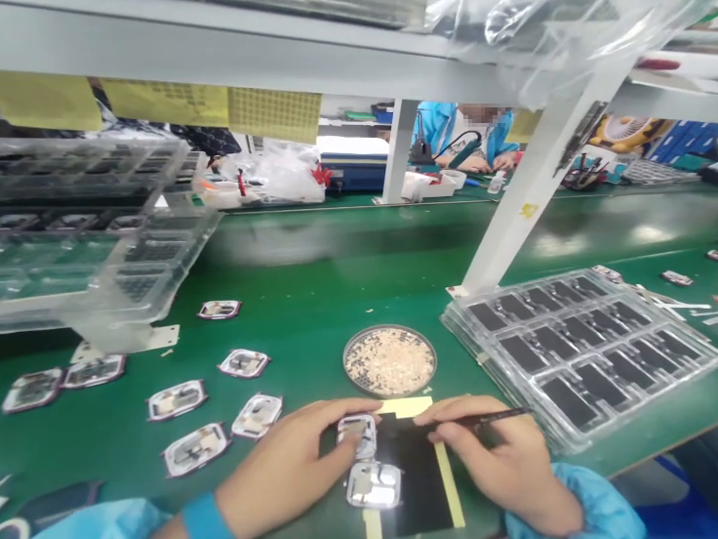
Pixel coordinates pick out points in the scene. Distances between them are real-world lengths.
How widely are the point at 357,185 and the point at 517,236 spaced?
553 mm

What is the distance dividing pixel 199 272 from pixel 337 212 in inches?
15.48

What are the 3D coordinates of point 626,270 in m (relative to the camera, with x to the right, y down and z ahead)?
(0.580, 0.004, 0.598)

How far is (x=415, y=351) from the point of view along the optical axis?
40.5 centimetres

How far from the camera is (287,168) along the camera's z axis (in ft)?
2.165

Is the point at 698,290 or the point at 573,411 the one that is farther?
the point at 698,290

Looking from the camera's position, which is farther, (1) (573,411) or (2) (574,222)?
(2) (574,222)

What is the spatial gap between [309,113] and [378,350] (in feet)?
1.879

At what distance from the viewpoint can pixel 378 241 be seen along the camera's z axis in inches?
26.37

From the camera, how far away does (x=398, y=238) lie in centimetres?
68.5

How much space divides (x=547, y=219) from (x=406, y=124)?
0.834 metres

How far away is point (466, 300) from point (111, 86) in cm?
69.4

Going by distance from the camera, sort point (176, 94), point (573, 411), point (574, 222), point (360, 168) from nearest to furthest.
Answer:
1. point (573, 411)
2. point (176, 94)
3. point (360, 168)
4. point (574, 222)

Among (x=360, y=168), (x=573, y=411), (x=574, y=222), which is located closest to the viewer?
(x=573, y=411)

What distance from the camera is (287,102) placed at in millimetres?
546

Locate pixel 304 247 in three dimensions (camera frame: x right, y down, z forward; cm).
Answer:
(-11.1, -6.2, 64.8)

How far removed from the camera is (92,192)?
45.1 centimetres

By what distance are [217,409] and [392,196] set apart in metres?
0.650

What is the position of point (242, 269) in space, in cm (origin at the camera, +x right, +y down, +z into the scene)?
(-20.7, -0.4, 57.6)

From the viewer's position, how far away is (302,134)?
23.30 inches

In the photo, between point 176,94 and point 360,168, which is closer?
point 176,94

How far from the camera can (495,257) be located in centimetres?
41.7

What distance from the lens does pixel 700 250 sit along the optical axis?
0.679 metres
